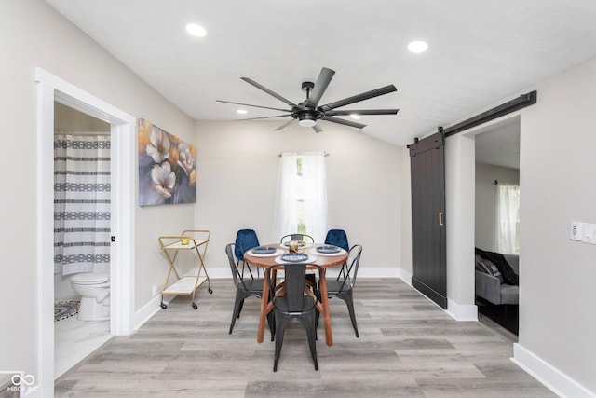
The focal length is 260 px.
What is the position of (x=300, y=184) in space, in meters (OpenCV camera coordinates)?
(0.04, -0.26, 4.48)

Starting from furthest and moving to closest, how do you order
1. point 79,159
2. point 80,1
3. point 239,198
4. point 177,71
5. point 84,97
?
point 239,198
point 79,159
point 177,71
point 84,97
point 80,1

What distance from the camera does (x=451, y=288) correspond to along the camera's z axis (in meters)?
3.17

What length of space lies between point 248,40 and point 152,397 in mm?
2720

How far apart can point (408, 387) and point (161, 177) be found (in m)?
3.23

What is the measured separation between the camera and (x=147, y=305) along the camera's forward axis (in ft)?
9.69

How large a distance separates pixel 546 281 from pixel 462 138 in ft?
5.52

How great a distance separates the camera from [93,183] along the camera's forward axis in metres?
3.17

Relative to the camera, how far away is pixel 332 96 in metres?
3.04

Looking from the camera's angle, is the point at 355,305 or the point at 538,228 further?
the point at 355,305

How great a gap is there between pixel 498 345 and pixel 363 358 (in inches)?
53.8

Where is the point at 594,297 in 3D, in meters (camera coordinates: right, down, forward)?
(1.93, 0.64, 1.68)

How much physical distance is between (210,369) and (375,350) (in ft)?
4.71

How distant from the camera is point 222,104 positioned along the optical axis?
11.9 ft

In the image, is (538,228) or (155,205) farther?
(155,205)

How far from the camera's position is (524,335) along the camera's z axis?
218 cm

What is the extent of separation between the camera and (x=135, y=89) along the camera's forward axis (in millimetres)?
2725

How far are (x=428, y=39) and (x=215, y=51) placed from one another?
168 centimetres

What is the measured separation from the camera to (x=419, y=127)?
11.7 feet

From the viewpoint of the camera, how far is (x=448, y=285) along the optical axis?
10.6 feet

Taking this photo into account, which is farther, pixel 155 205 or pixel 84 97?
pixel 155 205

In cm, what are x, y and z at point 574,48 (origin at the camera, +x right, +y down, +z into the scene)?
(176, -95, 165)

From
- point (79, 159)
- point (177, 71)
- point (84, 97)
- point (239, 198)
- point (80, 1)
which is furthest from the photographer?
point (239, 198)
